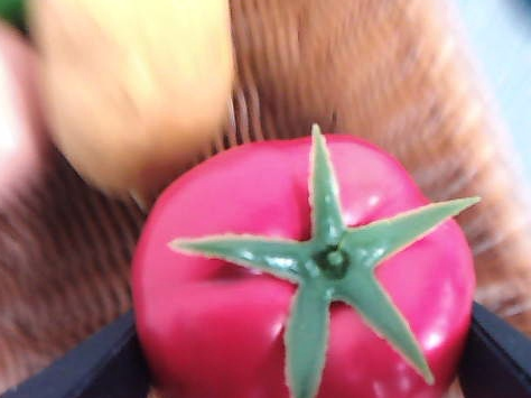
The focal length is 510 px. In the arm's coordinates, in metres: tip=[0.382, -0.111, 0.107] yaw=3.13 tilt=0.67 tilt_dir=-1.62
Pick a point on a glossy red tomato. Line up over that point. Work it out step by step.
Glossy red tomato: pixel (309, 289)
Spot straight below the gripper: (310, 311)
Gap right in the picture: about 0.000 m
Gap up in the picture: about 0.003 m
Picture right, in the arm's axes = (cos(yaw), sin(yaw)) = (cos(3.13), sin(3.13)) = (-1.000, 0.012)
Picture up, in the arm's axes = (-sin(yaw), cos(yaw)) = (-0.012, -1.000)
Move = gap right * picture right + gap up * picture up = 0.000 * (-1.000, 0.012) + 0.003 * (-0.012, -1.000) = (0.000, -0.003) m
Goal = tip + move = (0.382, -0.111) + (0.000, -0.003) = (0.382, -0.114) m
Length of the move = sqrt(0.000^2 + (-0.003)^2) = 0.003 m
Lined up already (within 0.02 m)? 0.003 < 0.02, so yes
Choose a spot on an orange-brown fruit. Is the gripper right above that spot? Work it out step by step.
Orange-brown fruit: pixel (130, 43)
Spot straight below the gripper: (310, 311)
Gap right in the picture: about -0.049 m
Gap up in the picture: about 0.071 m
Picture right, in the arm's axes = (cos(yaw), sin(yaw)) = (cos(3.13), sin(3.13)) = (-1.000, 0.012)
Picture up, in the arm's axes = (-sin(yaw), cos(yaw)) = (-0.012, -1.000)
Move = gap right * picture right + gap up * picture up = -0.049 * (-1.000, 0.012) + 0.071 * (-0.012, -1.000) = (0.048, -0.072) m
Goal = tip + move = (0.382, -0.111) + (0.048, -0.072) = (0.430, -0.183) m
Length of the move = sqrt(0.048^2 + (-0.072)^2) = 0.087 m
Lined up (within 0.02 m)? 0.087 >= 0.02, so no
